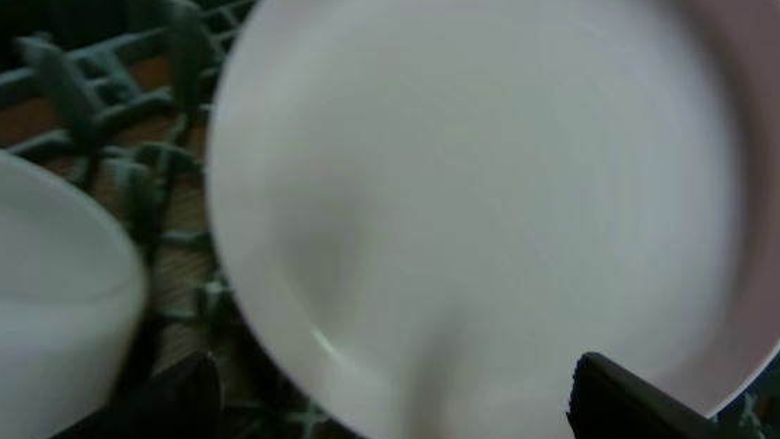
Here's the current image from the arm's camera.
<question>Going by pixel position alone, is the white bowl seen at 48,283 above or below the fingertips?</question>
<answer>above</answer>
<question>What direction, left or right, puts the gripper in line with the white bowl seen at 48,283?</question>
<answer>left</answer>
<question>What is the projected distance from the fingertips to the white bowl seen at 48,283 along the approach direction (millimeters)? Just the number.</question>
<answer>31</answer>
